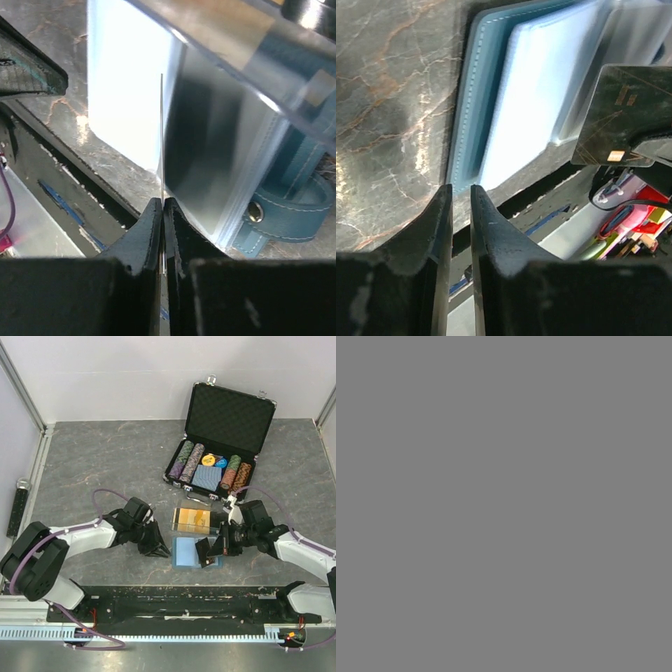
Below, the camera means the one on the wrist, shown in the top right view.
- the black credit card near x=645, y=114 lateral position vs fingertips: Right: 4.2 inches
